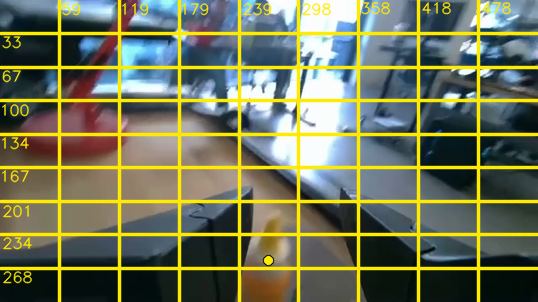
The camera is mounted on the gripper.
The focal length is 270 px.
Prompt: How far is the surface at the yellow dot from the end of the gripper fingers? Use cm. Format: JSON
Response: {"answer_cm": 8.3}

